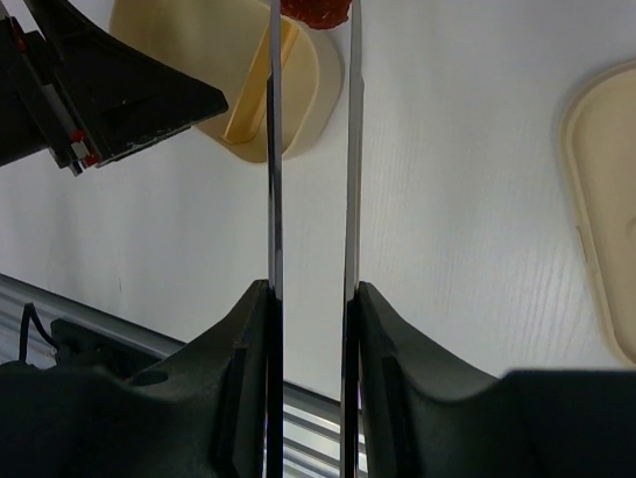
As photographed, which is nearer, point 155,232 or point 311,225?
point 311,225

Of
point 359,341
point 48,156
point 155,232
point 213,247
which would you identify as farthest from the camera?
point 48,156

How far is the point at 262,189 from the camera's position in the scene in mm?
378

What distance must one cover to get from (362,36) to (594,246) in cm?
19.8

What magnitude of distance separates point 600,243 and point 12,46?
1.106 feet

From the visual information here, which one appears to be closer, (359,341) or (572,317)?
(359,341)

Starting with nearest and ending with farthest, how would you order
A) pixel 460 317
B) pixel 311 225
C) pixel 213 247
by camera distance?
pixel 460 317
pixel 311 225
pixel 213 247

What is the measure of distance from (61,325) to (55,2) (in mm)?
445

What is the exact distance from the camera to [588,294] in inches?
11.16

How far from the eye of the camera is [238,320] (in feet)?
0.364

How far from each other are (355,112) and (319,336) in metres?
0.188

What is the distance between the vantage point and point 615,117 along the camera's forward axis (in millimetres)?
246

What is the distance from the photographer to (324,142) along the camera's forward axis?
0.342 metres

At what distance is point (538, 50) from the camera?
0.859ft

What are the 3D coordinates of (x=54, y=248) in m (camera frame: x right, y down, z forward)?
(-0.315, 0.012, 0.542)

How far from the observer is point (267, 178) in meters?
0.373

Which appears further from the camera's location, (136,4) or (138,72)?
(136,4)

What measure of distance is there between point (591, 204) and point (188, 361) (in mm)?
258

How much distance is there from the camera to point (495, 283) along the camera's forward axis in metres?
0.309

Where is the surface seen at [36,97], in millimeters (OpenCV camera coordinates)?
(-145, -73, 232)

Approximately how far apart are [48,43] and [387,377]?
9.50 inches

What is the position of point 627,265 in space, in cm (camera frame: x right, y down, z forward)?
(18.0, 1.5, 26.2)

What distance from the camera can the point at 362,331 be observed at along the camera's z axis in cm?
10.3
